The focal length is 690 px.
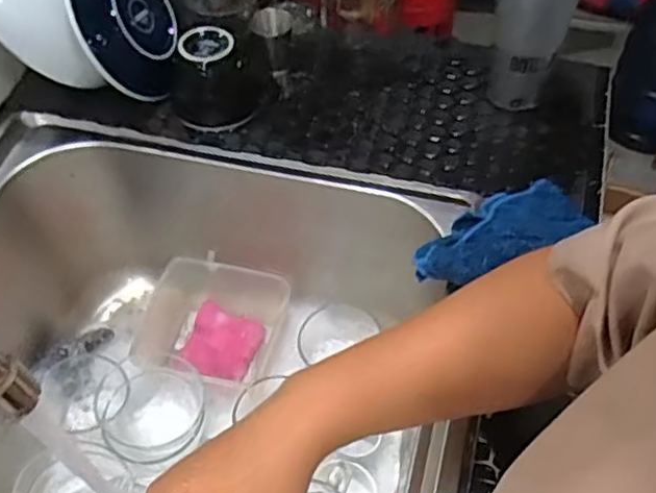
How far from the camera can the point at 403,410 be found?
395 millimetres

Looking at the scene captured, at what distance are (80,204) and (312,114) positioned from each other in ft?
0.904

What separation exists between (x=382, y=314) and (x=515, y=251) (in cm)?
25.8

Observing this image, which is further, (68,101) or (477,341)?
(68,101)

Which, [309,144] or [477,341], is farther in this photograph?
[309,144]

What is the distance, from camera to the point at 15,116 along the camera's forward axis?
0.726 metres

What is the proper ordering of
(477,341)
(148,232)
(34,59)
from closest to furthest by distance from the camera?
(477,341), (34,59), (148,232)

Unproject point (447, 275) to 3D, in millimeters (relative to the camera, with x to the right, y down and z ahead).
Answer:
(100, 27, 572)

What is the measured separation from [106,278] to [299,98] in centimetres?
32.7

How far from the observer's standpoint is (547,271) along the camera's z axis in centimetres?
40.9

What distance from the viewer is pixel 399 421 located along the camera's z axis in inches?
15.62

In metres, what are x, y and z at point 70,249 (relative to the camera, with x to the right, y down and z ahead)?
(-0.294, 0.010, 0.829)

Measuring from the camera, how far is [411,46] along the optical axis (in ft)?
2.533

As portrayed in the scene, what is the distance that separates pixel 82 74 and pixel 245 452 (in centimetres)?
44.1

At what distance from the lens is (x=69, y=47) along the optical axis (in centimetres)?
66.6

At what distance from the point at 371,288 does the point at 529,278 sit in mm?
382

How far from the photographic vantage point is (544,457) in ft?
1.045

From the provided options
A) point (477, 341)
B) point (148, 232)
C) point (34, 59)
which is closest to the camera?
point (477, 341)

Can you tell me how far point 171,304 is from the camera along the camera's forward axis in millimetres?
813

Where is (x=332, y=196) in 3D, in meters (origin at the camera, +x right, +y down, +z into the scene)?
(0.007, -0.044, 0.694)

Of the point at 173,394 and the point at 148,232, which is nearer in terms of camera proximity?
the point at 173,394

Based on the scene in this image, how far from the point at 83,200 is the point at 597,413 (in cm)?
62.4

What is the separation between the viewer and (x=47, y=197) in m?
0.778
